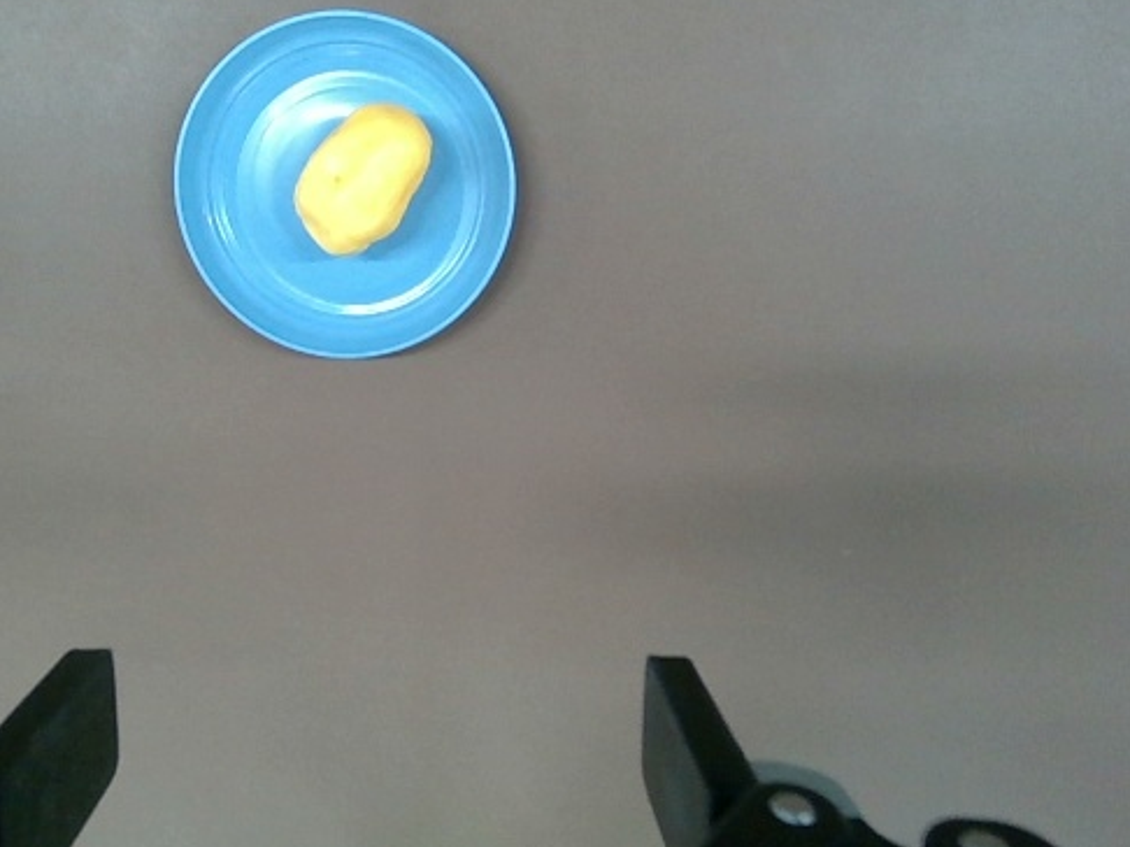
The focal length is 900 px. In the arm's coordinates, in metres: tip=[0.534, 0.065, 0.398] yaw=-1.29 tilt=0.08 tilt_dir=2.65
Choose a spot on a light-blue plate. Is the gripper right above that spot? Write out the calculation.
Light-blue plate: pixel (305, 73)
Spot straight below the gripper: (461, 327)
Error right in the image ≈ -0.089 m
Error up in the image ≈ 0.153 m
Image right, in the arm's axes = (cos(yaw), sin(yaw)) = (cos(-1.29), sin(-1.29)) = (0.277, -0.961)
Image up, in the arm's axes = (-sin(yaw), cos(yaw)) = (0.961, 0.277)
Move = error right × image right + error up × image up = -0.089 × (0.277, -0.961) + 0.153 × (0.961, 0.277) = (0.122, 0.128) m
New position = tip + move = (0.534, 0.065) + (0.122, 0.128) = (0.656, 0.193) m
Length of the move = √(0.122² + 0.128²) = 0.177 m
Lined up (within 0.02 m)? 0.177 ≥ 0.02, so no
